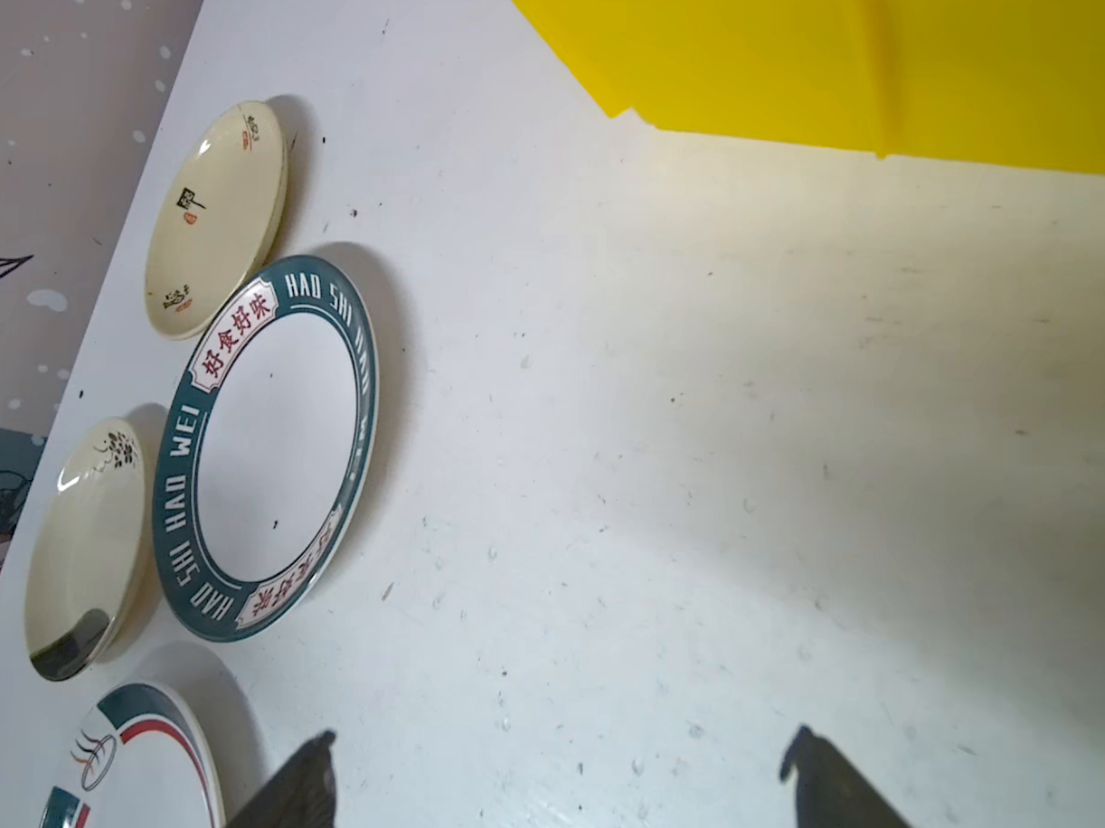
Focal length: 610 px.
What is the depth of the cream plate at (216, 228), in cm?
37.8
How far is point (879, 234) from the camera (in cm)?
17.9
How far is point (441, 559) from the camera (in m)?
0.242
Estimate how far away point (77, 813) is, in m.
0.335
